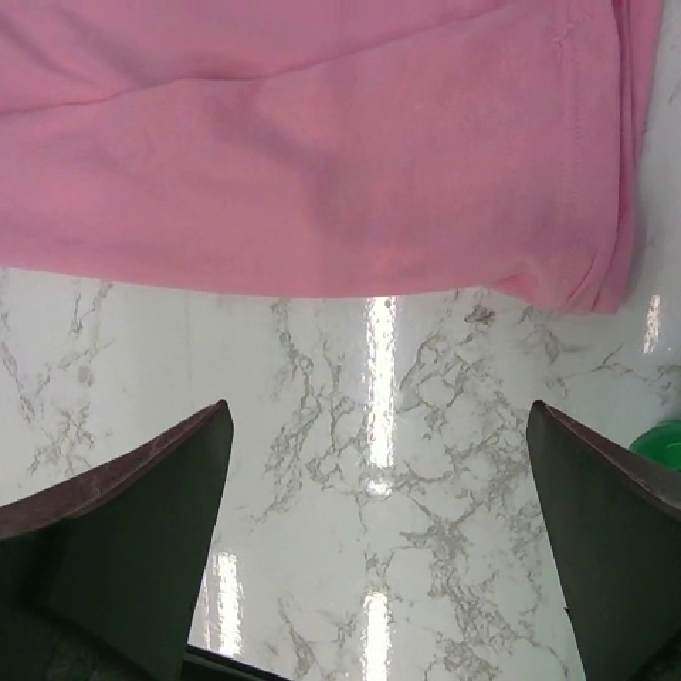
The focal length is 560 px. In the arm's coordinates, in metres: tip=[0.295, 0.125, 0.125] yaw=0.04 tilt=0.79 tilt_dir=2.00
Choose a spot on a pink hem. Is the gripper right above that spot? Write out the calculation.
Pink hem: at (288, 142)
Going straight down, the gripper lands at: (467, 351)
Gap right in the picture ≈ -0.086 m
Gap up in the picture ≈ 0.098 m
Picture right, in the arm's axes = (cos(yaw), sin(yaw)) = (cos(0.04), sin(0.04)) = (0.999, 0.040)
Picture up, in the arm's axes = (-sin(yaw), cos(yaw)) = (-0.040, 0.999)
Move = gap right × picture right + gap up × picture up = -0.086 × (0.999, 0.040) + 0.098 × (-0.040, 0.999) = (-0.090, 0.094) m
Goal = tip + move = (0.295, 0.125) + (-0.090, 0.094) = (0.205, 0.219) m
Length of the move = √((-0.090)² + 0.094²) = 0.130 m
Lined up (within 0.02 m)? 0.130 ≥ 0.02, so no
